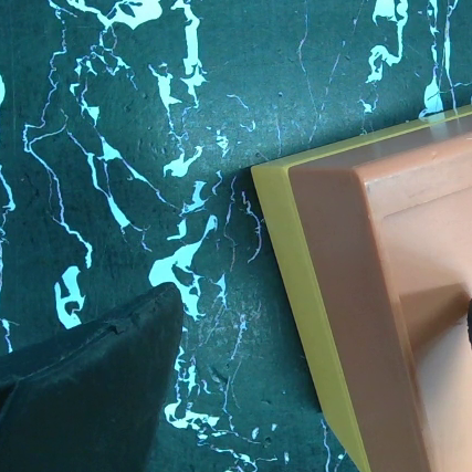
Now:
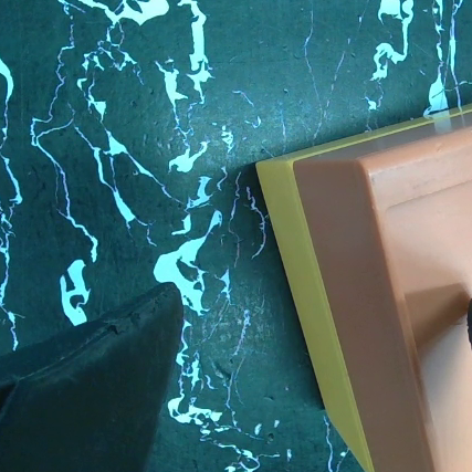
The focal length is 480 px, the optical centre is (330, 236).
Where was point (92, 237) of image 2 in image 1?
[86, 243]
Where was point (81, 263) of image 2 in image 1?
[75, 269]
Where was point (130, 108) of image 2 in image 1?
[124, 113]
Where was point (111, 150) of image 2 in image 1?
[104, 156]
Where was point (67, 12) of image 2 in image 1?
[59, 17]
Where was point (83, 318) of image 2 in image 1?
[79, 323]
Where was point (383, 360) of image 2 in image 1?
[379, 368]
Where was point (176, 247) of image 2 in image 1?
[171, 252]
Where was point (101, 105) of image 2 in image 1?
[94, 110]
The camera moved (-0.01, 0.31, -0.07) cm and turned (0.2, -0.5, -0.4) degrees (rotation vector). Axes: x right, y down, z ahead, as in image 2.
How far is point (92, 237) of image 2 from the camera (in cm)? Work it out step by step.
In image 1: (86, 243)
Lens distortion: small
Without the rotation = (86, 243) rotated by (-0.2, 0.5, 0.4) degrees = (91, 243)
Parallax in y = 243 - 237 = 6 px, too small to triangulate
Depth ~ 24.2 cm
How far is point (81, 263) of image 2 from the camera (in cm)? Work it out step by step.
In image 1: (75, 269)
Lens distortion: small
Without the rotation = (75, 269) rotated by (-0.2, 0.5, 0.4) degrees = (80, 269)
Parallax in y = 269 - 263 = 6 px, too small to triangulate
Depth ~ 24.2 cm
